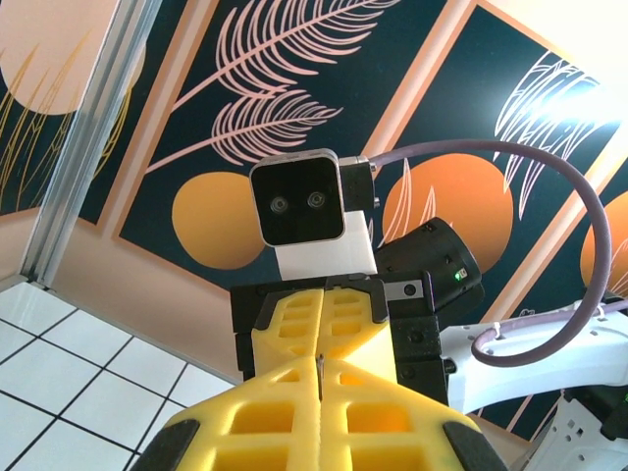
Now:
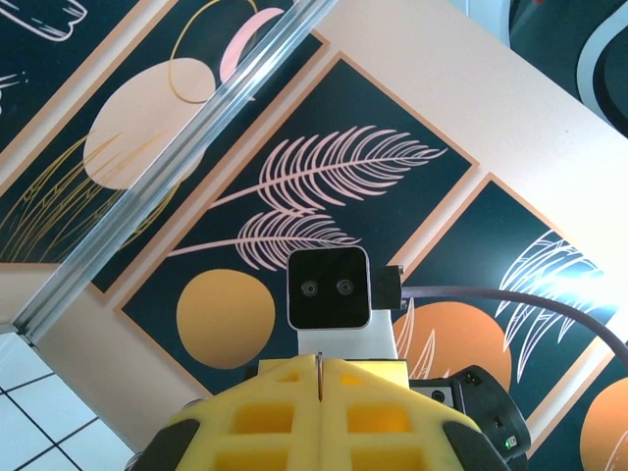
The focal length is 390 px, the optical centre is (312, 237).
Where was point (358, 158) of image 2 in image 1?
[321, 12]
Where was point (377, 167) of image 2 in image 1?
[344, 18]
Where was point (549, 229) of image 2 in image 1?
[545, 50]
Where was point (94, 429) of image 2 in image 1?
[134, 346]
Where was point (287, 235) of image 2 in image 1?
[262, 121]
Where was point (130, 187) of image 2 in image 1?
[78, 108]
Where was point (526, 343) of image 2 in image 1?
[526, 180]
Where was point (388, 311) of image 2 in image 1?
moved
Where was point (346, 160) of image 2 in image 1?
[308, 18]
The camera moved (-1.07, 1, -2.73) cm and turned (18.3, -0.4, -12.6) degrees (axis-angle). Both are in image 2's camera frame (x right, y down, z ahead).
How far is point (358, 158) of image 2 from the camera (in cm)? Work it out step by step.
In image 1: (321, 12)
Lens distortion: small
Corrected for the turn = (321, 12) rotated by (-18.3, 0.4, 12.6) degrees = (353, 162)
Parallax in x = 353 - 358 = -5 px, too small to triangulate
Depth ~ 69.9 cm
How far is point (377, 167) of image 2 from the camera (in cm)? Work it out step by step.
In image 1: (344, 18)
Lens distortion: small
Corrected for the turn = (344, 18) rotated by (-18.3, 0.4, 12.6) degrees = (372, 171)
Parallax in x = 372 - 377 = -5 px, too small to triangulate
Depth ~ 69.6 cm
